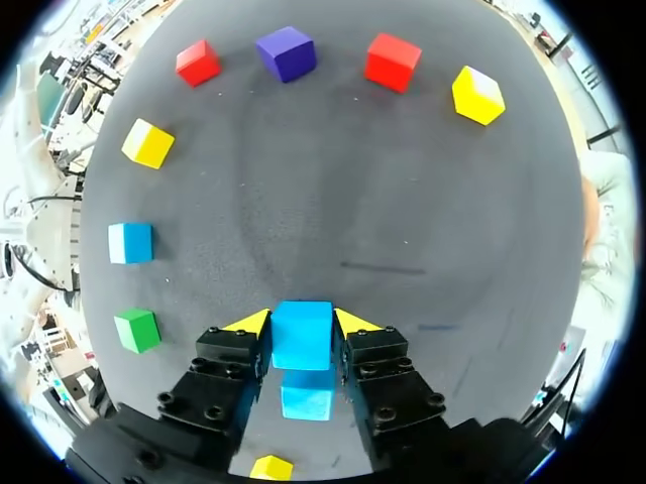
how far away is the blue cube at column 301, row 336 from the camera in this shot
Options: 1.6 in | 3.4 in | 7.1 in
3.4 in
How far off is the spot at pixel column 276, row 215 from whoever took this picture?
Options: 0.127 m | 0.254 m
0.127 m
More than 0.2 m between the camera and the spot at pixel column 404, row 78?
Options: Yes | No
No
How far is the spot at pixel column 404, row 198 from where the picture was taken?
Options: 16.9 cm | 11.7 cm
11.7 cm
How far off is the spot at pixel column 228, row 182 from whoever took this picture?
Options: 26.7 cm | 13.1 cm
13.1 cm
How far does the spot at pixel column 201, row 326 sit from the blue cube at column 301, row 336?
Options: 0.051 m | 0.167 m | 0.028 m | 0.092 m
0.092 m
